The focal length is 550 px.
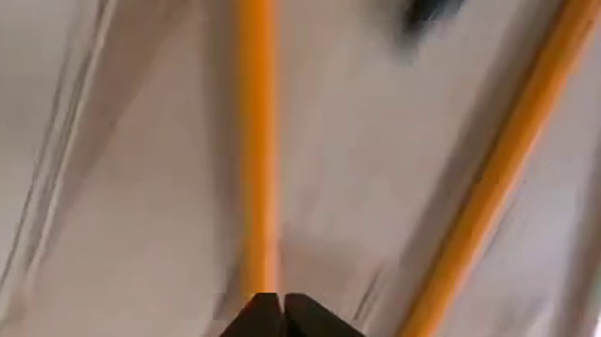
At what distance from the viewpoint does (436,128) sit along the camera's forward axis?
12.6 cm

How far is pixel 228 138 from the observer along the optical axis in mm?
116

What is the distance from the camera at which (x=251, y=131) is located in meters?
0.12

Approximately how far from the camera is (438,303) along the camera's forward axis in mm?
143

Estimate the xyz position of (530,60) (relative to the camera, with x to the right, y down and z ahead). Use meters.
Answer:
(0.047, -0.022, 0.125)

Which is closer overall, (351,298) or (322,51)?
(322,51)

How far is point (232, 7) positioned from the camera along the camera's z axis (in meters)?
0.11

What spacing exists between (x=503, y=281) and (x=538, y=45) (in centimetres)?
6.0

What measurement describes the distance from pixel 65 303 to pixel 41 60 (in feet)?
0.19

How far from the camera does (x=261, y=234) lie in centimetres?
12.4

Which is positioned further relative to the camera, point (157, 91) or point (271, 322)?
point (157, 91)

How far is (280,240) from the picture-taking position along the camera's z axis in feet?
0.42

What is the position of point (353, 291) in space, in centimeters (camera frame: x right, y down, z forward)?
(1.3, 3.1, 13.9)

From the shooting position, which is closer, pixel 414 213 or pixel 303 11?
pixel 303 11

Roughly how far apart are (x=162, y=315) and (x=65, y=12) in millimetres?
72

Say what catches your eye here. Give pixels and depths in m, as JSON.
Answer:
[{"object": "orange pencil", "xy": [254, 99], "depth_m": 0.113}]

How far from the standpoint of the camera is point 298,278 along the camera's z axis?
0.439 ft

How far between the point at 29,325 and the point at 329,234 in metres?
0.07
